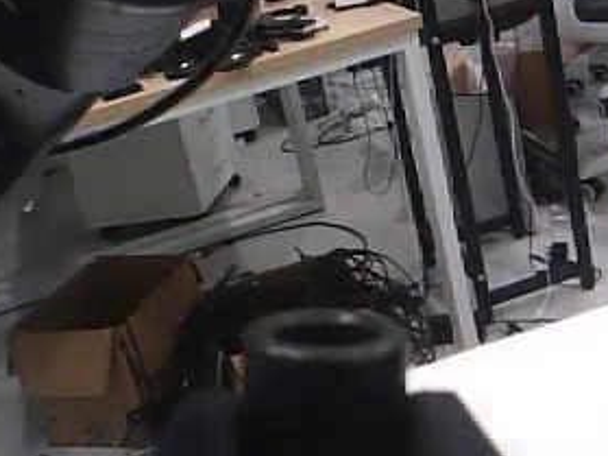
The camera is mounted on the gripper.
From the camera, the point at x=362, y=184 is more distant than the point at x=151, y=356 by 1.1 m.
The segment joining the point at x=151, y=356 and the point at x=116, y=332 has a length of 0.1 m.
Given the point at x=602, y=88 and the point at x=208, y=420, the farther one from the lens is the point at x=602, y=88.
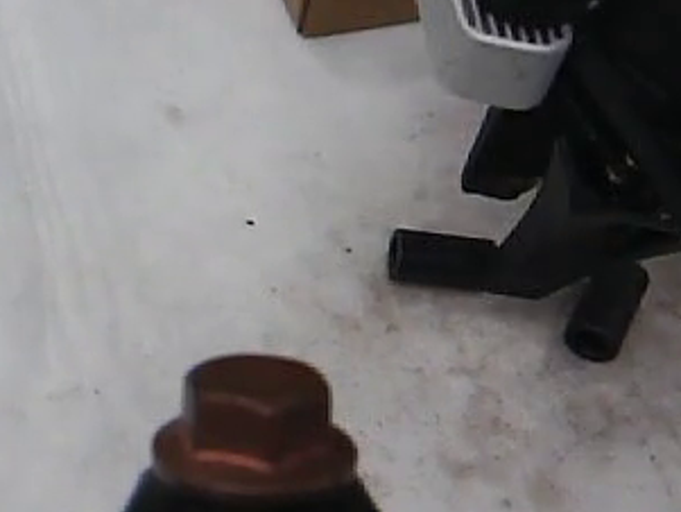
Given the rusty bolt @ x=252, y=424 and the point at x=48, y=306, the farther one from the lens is the point at x=48, y=306.
